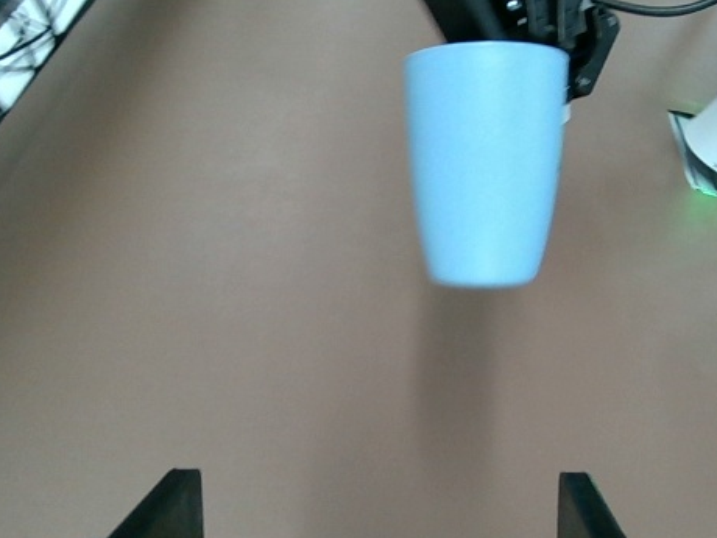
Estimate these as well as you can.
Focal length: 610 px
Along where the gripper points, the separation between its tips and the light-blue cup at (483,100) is 4.9 inches.
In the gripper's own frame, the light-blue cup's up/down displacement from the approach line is 4.8 inches up.
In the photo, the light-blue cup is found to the right of the gripper.
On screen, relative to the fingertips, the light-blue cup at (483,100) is higher.
